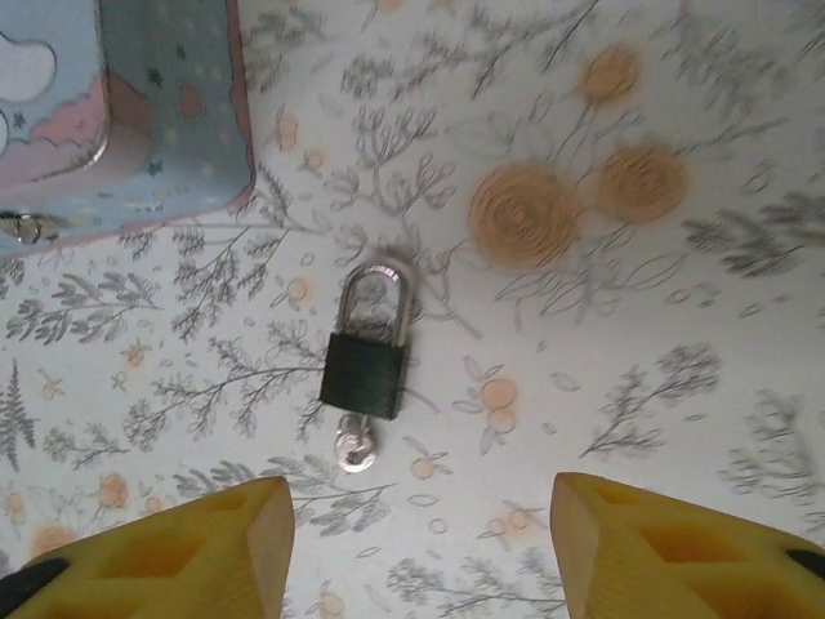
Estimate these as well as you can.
[request] How far to the side of the end effector does the padlock near (365, 368) lie? I need it in centimetres. Use a full sentence.
[reply] To be in line with the padlock near (365, 368), the fingertips should slide 2.0 cm to the left.
[request] How far must you still advance to be level with the padlock near (365, 368)? I need it in centimetres. Use a full sentence.
[reply] Ignoring sideways offset, the padlock near (365, 368) is ahead of the fingertips along the gripper's pointing direction by 9.5 cm.
